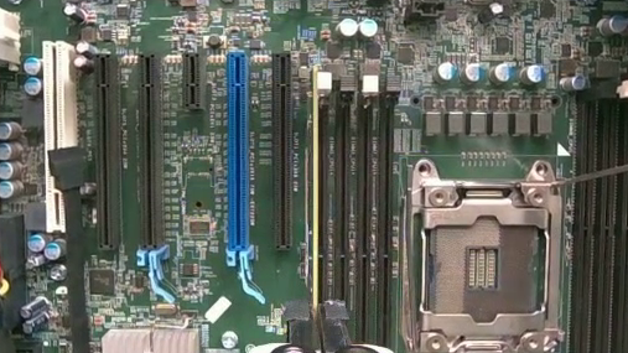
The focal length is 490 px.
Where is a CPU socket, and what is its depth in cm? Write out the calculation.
Position in the image: (482, 239)
Endpoints: (403, 265), (560, 265)
Apparent span = 560 - 403 = 157 px
Real span: about 7.6 cm
Distance = focal length * real span / apparent span = 490 * 7.6 / 157 = 23.7 cm
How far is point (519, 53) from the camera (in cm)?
23.1
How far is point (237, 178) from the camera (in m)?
0.23
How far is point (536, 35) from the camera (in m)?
0.23
